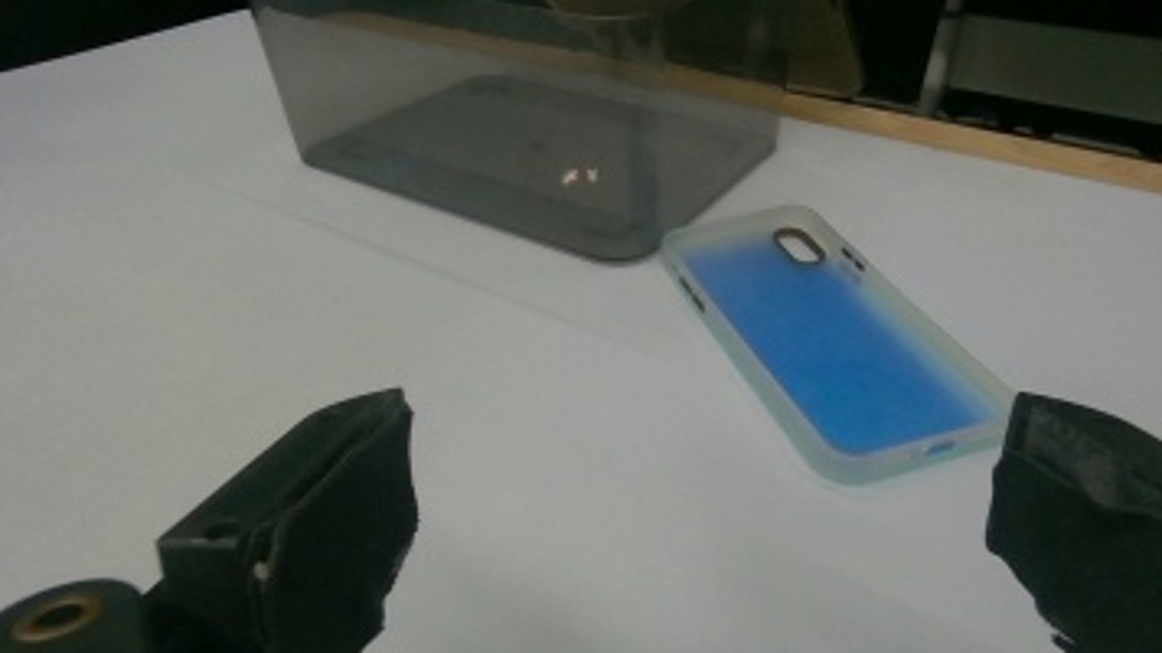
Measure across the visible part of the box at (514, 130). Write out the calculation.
True size: about 24.8 cm
Endpoints: (295, 130), (775, 130)
Apparent size = 775 - 295 = 480 px
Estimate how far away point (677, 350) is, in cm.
26.0
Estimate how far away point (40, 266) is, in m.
0.308
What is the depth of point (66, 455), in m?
0.223
